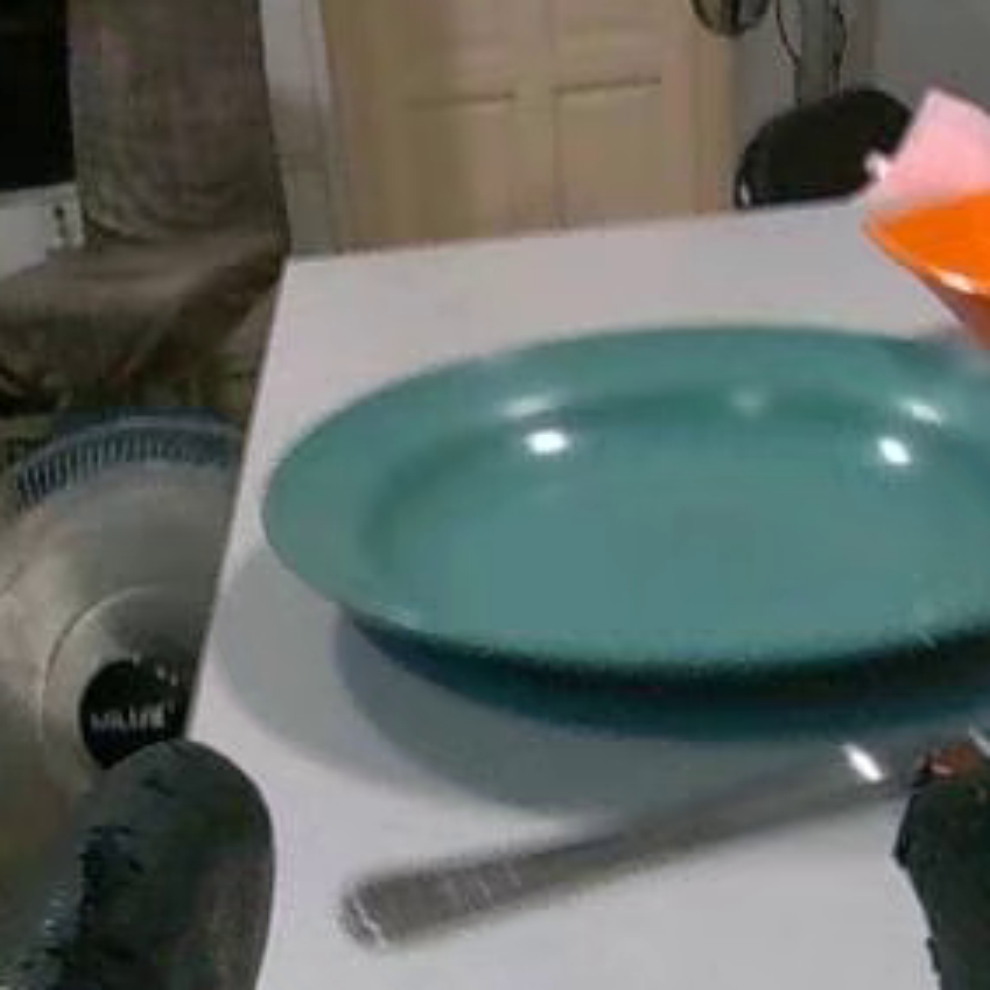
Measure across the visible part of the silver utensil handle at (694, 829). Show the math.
Physical span ≈ 12.4 cm
Edge pixels: (340, 920), (910, 775)
Span in the image = √((910 − 340)² + (920 − 775)²) = 588 px
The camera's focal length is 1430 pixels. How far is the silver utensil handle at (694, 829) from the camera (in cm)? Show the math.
Depth = focal length × physical span ÷ span in the image = 1430 × 12.4 ÷ 588 = 30.2 cm
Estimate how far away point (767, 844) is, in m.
0.288
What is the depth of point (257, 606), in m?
0.403
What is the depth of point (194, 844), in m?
0.088
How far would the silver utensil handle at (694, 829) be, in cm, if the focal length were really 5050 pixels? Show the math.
Depth = focal length × physical span ÷ span in the image = 5050 × 12.4 ÷ 588 = 106.5 cm
